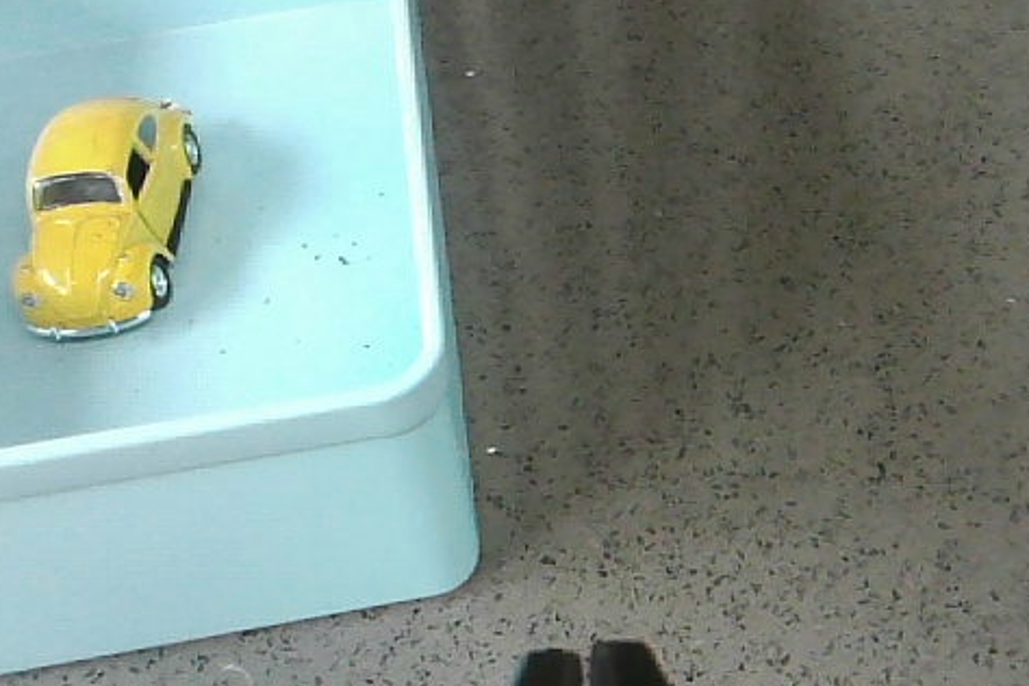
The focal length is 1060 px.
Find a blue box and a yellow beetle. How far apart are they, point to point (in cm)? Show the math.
Blue box: at (246, 461), depth ≈ 22.4 cm
Yellow beetle: at (116, 161), depth ≈ 36.1 cm
Difference in the image plane ≈ 13.4 cm
Depth difference = 36.1 - 22.4 = 13.7 cm
Total distance = √(difference in the image plane² + depth difference²) = √(13.4² + 13.7²) = 19.2 cm
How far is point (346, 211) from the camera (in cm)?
39.3
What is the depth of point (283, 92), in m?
0.437
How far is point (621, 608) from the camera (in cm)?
29.5
